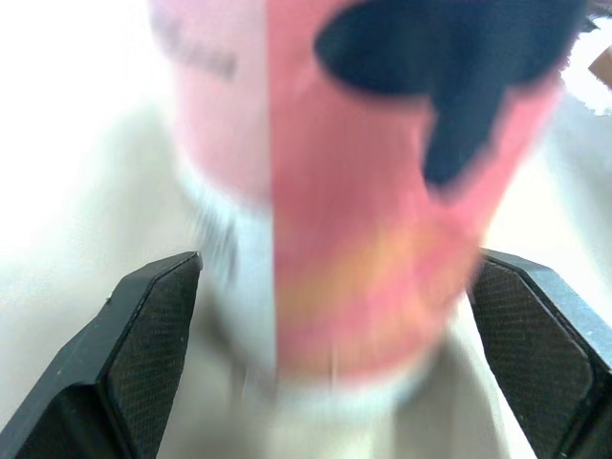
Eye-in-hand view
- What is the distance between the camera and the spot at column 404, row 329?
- 7.8cm.
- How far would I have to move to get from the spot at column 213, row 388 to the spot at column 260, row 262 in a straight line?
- 3.5cm.
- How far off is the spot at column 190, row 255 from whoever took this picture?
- 8.5cm.
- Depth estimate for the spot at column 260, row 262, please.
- 7.3cm.
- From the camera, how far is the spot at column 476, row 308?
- 8.8cm.
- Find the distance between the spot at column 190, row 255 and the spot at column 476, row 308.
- 6.7cm.
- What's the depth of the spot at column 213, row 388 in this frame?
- 8.5cm.
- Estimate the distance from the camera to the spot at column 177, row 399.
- 8.4cm.
